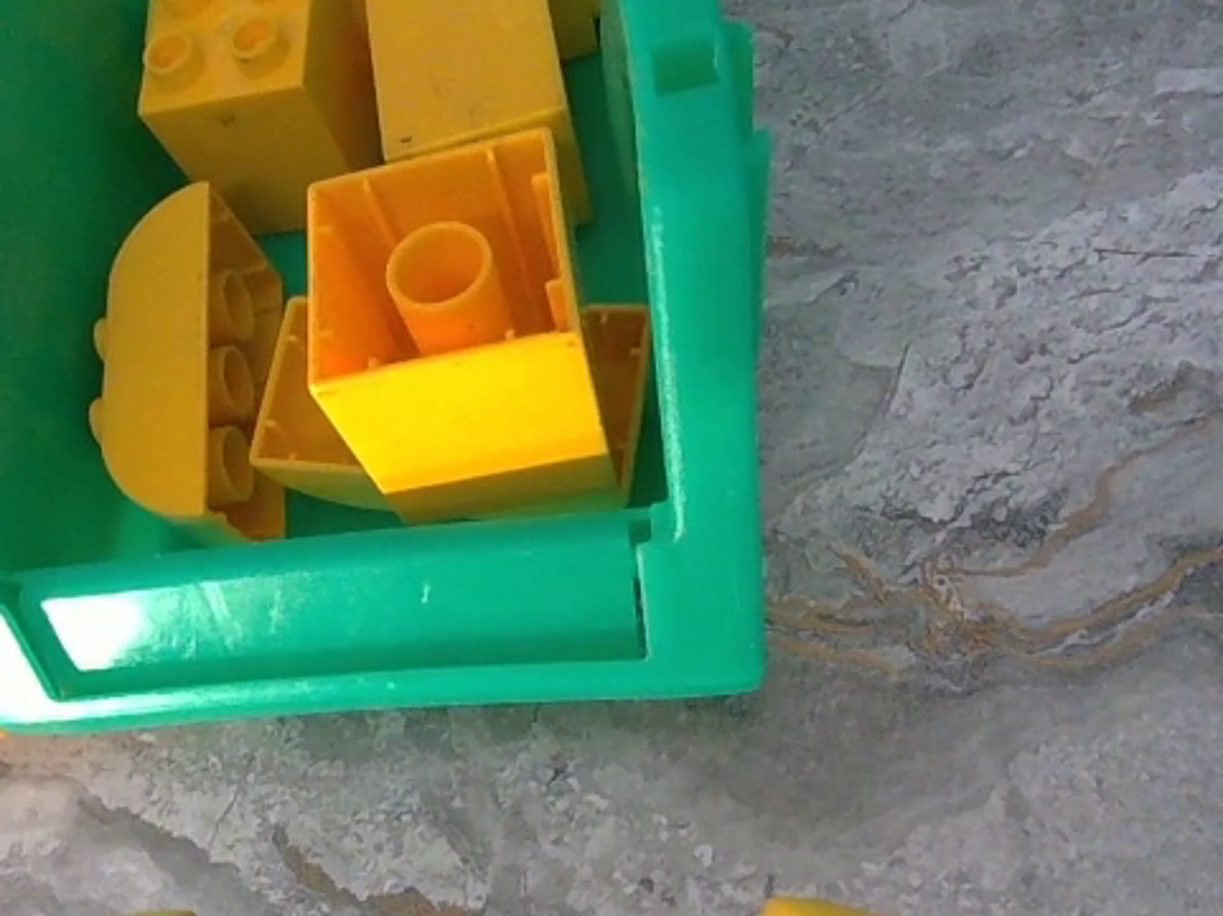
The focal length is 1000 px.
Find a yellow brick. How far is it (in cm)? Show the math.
Location: (464, 49)
Opposite edges: (380, 114), (563, 84)
Span in the image = √((563 − 380)² + (114 − 84)²) = 185 px
Real span ≈ 3.1 cm
Depth = focal length × real span / span in the image = 1000 × 3.1 / 185 = 16.8 cm
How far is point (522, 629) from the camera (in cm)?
13.5
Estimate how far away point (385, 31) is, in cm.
17.3
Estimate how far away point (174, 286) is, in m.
0.168
